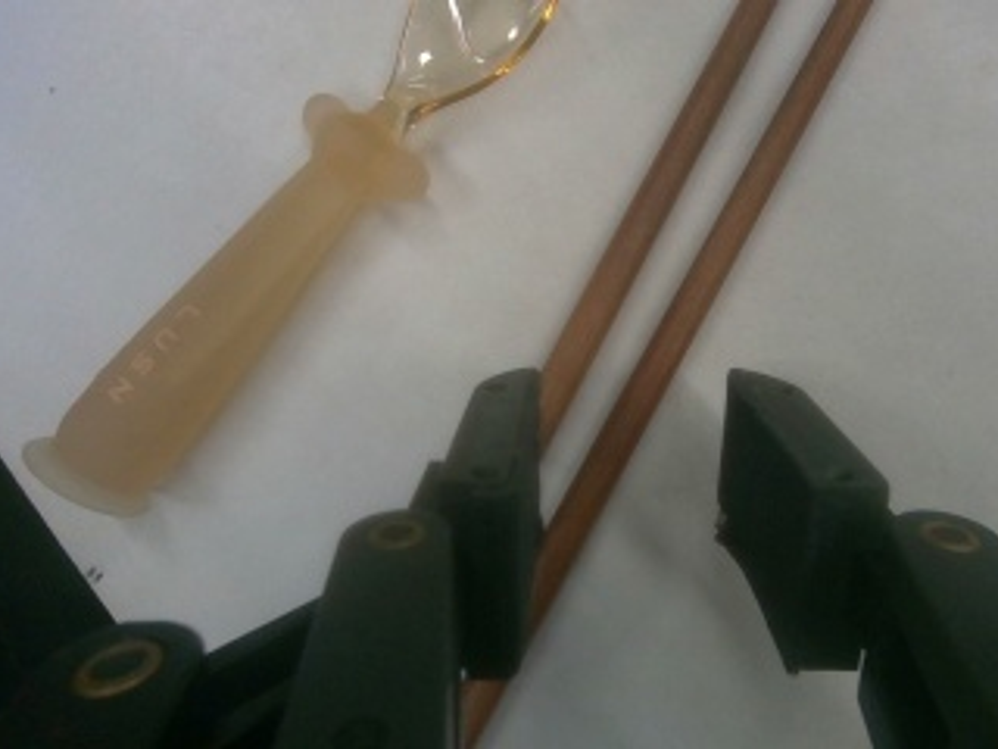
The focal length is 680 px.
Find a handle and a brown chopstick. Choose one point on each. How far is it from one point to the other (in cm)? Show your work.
Handle: pixel (141, 413), depth ≈ 10.8 cm
Brown chopstick: pixel (581, 507), depth ≈ 12.0 cm
Gap across the image ≈ 7.2 cm
Depth gap = 12.0 - 10.8 = 1.2 cm
Straight-line distance = √(gap across the image² + depth gap²) = √(7.2² + 1.2²) = 7.3 cm
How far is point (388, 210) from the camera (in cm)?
12.5
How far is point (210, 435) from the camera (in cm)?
12.4
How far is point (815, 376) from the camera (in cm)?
12.0
